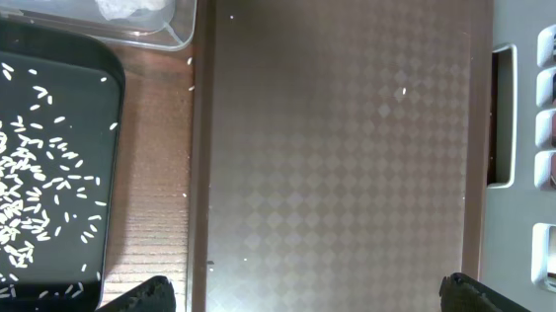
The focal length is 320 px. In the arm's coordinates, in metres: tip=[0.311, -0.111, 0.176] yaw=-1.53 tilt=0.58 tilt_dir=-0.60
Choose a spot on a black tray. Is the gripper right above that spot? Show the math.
Black tray: at (78, 68)
Going straight down, the gripper lands at: (223, 218)
Offset right in the image ≈ -0.103 m
Offset up in the image ≈ 0.110 m
Image right, in the arm's axes = (cos(yaw), sin(yaw)) = (cos(-1.53), sin(-1.53)) = (0.041, -0.999)
Image up, in the arm's axes = (-sin(yaw), cos(yaw)) = (0.999, 0.041)
Move = offset right × image right + offset up × image up = -0.103 × (0.041, -0.999) + 0.110 × (0.999, 0.041) = (0.106, 0.107) m
Target = tip + move = (0.311, -0.111) + (0.106, 0.107) = (0.417, -0.004) m
Distance to move = √(0.106² + 0.107²) = 0.151 m
Lined up (within 0.02 m)? 0.151 ≥ 0.02, so no
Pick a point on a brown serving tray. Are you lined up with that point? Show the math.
Brown serving tray: at (339, 153)
Going straight down, the gripper lands at: (223, 218)
Offset right in the image ≈ 0.104 m
Offset up in the image ≈ 0.057 m
Image right, in the arm's axes = (cos(yaw), sin(yaw)) = (cos(-1.53), sin(-1.53)) = (0.041, -0.999)
Image up, in the arm's axes = (-sin(yaw), cos(yaw)) = (0.999, 0.041)
Move = offset right × image right + offset up × image up = 0.104 × (0.041, -0.999) + 0.057 × (0.999, 0.041) = (0.061, -0.102) m
Target = tip + move = (0.311, -0.111) + (0.061, -0.102) = (0.372, -0.213) m
Distance to move = √(0.061² + (-0.102)²) = 0.119 m
Lined up (within 0.02 m)? 0.119 ≥ 0.02, so no
